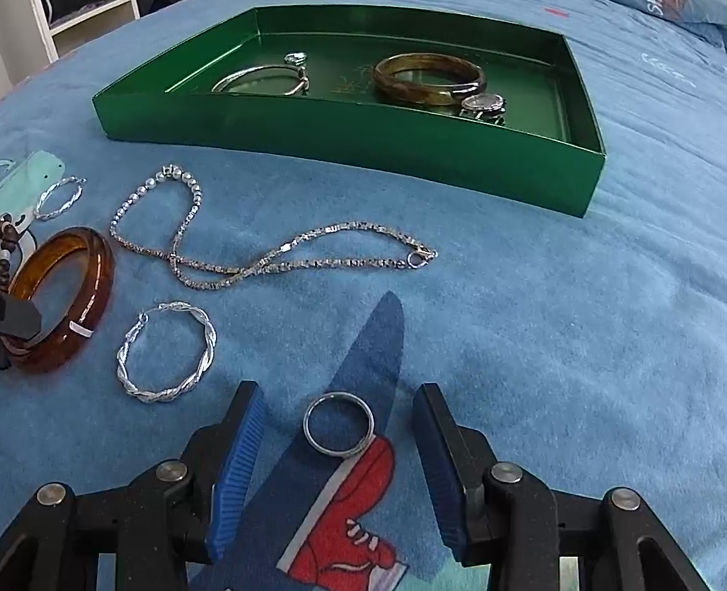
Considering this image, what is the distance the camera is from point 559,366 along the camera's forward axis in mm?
125

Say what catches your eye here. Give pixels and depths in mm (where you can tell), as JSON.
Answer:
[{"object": "watch", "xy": [485, 103], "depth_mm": 196}, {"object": "silver bangle", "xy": [262, 79]}, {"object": "green tray", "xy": [350, 143], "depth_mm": 185}, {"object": "plain silver ring", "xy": [340, 423]}, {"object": "dark bangle", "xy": [427, 79]}, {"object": "silver chain", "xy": [250, 270]}]

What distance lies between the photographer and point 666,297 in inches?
5.55

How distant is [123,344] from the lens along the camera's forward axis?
0.134m

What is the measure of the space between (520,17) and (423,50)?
0.850ft

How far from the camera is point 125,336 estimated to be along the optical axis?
139 millimetres

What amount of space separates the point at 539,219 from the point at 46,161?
327 millimetres

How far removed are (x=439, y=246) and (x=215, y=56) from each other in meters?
0.293

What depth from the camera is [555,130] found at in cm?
21.9

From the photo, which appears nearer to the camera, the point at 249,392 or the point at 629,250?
the point at 249,392

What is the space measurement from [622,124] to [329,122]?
0.218m

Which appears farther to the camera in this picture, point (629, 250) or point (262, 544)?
point (629, 250)

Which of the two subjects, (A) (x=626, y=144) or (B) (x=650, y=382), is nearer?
(B) (x=650, y=382)

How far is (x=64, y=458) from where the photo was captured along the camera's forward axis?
4.28 inches

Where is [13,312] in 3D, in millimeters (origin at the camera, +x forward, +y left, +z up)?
(127, 145, -8)

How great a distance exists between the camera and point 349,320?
0.138m

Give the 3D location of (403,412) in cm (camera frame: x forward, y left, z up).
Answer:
(11.8, -1.2, -3.4)

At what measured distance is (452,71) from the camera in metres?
0.260
